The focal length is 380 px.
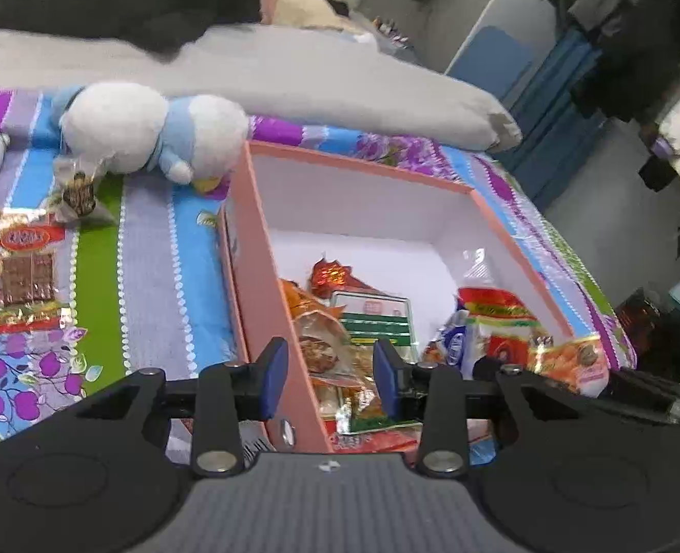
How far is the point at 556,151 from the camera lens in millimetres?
2057

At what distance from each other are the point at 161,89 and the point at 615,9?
5.643 ft

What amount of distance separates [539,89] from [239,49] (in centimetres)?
218.7

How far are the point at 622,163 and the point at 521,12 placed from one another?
1053 mm

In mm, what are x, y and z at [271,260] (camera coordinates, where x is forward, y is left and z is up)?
(266, 48, 11)

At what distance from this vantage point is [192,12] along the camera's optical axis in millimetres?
623

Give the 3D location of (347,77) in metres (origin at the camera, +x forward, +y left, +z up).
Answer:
(0.739, -0.017, 0.420)

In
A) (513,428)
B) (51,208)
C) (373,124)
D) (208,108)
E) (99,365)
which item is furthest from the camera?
(373,124)

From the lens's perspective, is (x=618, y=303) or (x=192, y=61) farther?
(x=618, y=303)

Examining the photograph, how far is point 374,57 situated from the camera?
0.899 metres

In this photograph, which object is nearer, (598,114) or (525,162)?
(598,114)

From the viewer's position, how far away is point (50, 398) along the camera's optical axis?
22.8 cm

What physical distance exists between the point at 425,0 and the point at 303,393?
7.534ft

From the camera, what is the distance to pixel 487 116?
98.4 centimetres

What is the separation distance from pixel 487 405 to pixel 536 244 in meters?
0.806

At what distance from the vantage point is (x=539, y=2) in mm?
1512

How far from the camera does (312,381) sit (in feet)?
0.996

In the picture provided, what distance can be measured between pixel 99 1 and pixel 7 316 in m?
0.567

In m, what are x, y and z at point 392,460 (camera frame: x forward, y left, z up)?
(0.063, -0.009, -0.033)

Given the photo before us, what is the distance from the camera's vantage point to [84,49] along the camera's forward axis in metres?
0.448

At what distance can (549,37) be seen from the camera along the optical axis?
1764 mm

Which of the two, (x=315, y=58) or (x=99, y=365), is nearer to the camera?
(x=99, y=365)

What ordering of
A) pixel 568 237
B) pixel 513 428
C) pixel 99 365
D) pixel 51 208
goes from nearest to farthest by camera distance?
1. pixel 513 428
2. pixel 99 365
3. pixel 51 208
4. pixel 568 237
